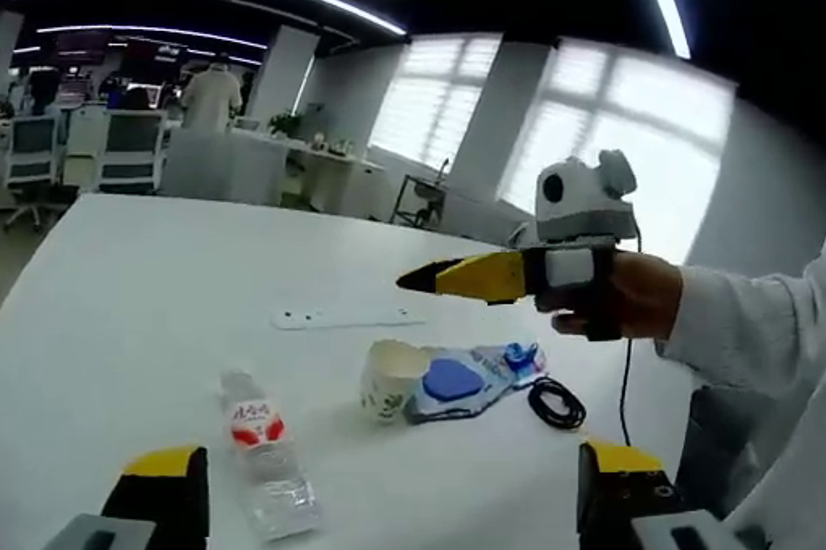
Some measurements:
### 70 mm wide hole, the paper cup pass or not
Yes

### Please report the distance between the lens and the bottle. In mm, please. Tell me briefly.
217 mm, roughly.

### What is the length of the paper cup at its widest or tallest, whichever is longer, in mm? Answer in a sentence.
It comes to about 97 mm.

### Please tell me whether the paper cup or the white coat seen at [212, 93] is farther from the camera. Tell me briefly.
Farther: the white coat

